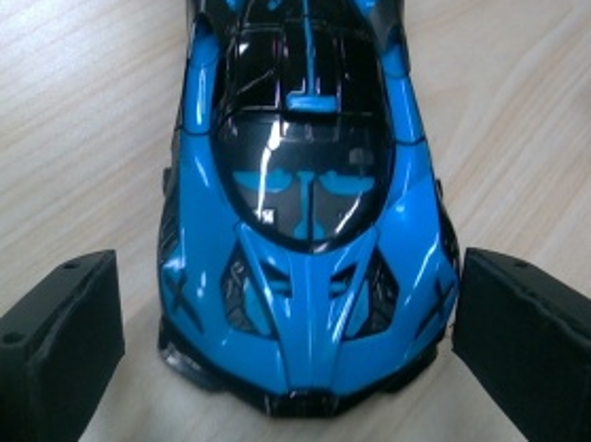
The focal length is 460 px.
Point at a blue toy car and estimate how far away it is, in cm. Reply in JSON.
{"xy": [308, 263], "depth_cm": 10.1}
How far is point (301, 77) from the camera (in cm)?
11.2
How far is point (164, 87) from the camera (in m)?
0.151
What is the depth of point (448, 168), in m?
0.144
